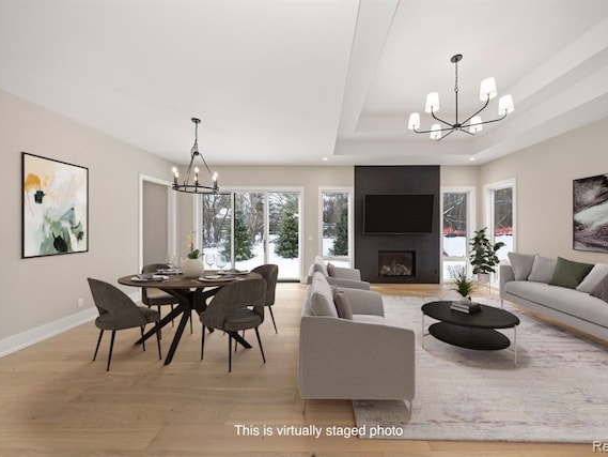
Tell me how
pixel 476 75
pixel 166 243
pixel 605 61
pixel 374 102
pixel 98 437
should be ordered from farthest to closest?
pixel 166 243, pixel 374 102, pixel 476 75, pixel 605 61, pixel 98 437

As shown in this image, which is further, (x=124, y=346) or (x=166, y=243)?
(x=166, y=243)

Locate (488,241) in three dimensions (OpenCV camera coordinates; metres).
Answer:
(3.76, 0.26, 5.68)

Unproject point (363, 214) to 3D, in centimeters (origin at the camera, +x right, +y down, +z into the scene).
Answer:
(135, -31, 639)

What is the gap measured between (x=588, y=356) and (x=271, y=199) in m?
5.62

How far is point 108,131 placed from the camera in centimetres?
433

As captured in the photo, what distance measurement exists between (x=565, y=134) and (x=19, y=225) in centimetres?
715

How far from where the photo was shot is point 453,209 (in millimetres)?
6532

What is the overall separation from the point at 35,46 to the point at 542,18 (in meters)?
4.26

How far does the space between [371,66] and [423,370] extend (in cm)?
297

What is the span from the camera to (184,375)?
2658 mm

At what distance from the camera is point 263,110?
3538 millimetres

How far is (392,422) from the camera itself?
6.38 ft

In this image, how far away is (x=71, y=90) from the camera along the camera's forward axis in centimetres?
310

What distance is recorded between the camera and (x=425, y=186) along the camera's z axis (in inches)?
253

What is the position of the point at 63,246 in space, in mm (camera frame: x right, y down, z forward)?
(-2958, 224, 3745)

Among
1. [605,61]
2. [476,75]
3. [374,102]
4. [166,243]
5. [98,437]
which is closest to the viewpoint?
[98,437]

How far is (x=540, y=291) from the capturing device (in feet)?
11.9

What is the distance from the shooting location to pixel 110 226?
15.0ft

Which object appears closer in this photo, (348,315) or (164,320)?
(348,315)

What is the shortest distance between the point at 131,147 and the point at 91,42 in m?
2.98

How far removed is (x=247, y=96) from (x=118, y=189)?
2.86 metres
